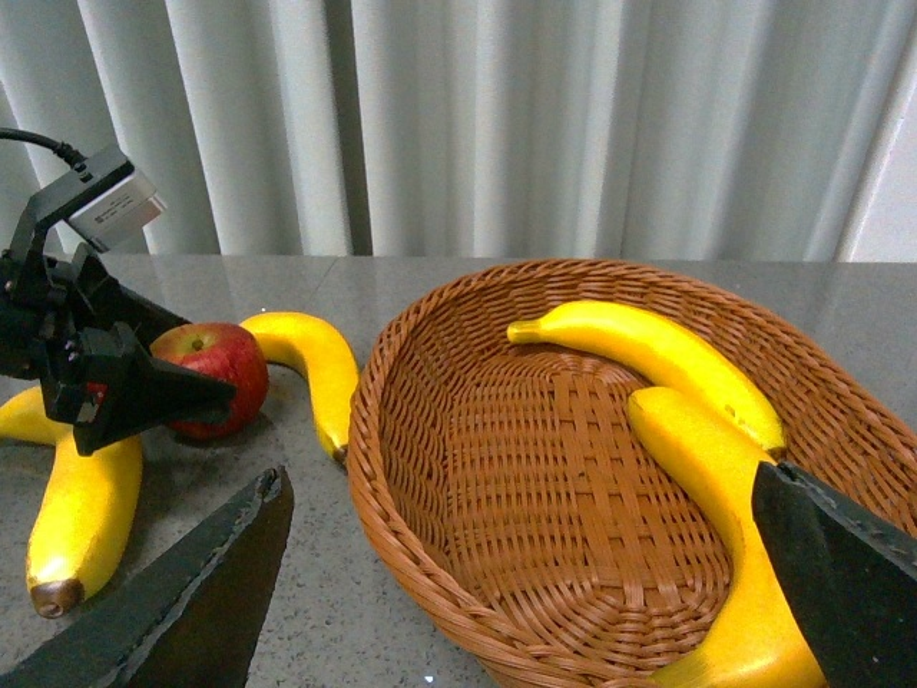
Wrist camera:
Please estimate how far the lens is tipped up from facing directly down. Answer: 61 degrees
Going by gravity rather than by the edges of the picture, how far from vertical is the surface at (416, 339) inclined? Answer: 15 degrees
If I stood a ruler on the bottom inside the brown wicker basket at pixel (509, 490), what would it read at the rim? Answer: 0.056 meters
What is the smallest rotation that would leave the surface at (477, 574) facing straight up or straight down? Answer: 3 degrees
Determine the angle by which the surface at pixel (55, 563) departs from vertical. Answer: 74 degrees
